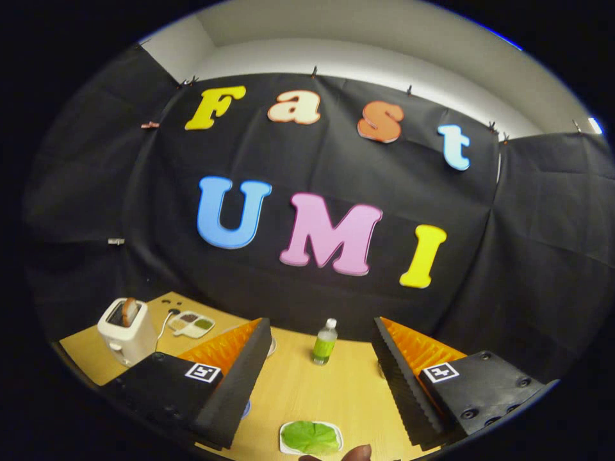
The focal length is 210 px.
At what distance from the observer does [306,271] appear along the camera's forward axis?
2.711 feet

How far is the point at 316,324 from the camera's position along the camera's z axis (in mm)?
837

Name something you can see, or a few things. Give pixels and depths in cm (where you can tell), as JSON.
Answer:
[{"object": "small white tray", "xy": [286, 442]}, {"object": "white divided dish", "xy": [191, 324], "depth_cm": 64.9}, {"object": "wooden table", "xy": [295, 390], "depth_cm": 43.1}, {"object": "white toaster", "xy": [126, 331]}]

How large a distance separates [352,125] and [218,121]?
2.108ft

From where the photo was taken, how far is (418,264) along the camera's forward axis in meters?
0.786

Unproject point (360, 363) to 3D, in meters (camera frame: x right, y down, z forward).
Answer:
(0.181, 0.554, 0.596)

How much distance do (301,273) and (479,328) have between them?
910 mm

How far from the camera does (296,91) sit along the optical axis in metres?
0.802

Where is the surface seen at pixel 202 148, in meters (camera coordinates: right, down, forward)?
(-0.513, -0.450, 0.848)

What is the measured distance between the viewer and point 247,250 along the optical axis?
846 mm

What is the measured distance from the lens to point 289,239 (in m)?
0.825

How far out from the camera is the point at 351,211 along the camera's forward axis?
792 mm

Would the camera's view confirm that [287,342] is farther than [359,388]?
Yes

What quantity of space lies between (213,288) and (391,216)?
86.8 cm

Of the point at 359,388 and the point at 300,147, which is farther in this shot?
the point at 300,147

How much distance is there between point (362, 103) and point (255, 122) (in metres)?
0.495

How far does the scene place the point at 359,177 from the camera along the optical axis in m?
0.788

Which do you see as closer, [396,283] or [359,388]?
[359,388]
